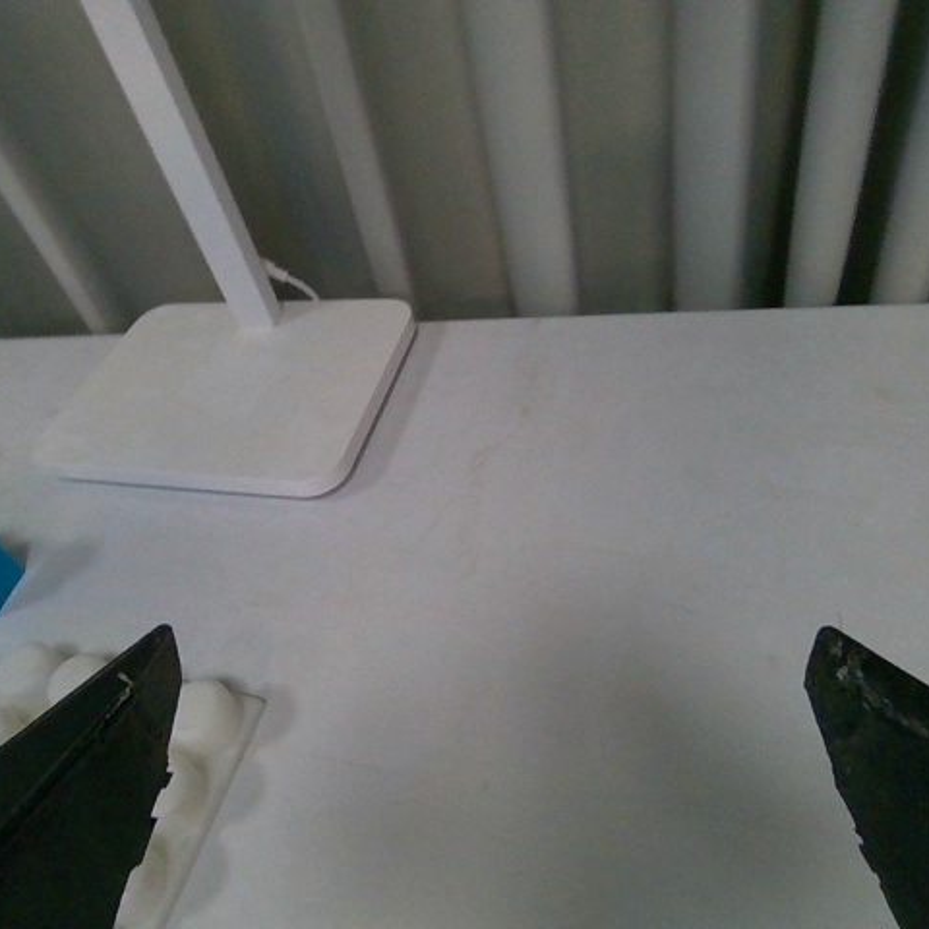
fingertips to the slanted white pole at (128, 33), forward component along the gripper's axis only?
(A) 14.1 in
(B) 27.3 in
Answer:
A
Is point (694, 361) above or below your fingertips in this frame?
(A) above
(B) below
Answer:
A
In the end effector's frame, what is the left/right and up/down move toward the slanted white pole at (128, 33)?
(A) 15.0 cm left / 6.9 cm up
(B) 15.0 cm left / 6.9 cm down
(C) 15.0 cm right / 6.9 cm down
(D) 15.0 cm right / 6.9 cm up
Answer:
A
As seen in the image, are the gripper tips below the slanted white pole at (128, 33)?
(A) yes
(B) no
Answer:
A
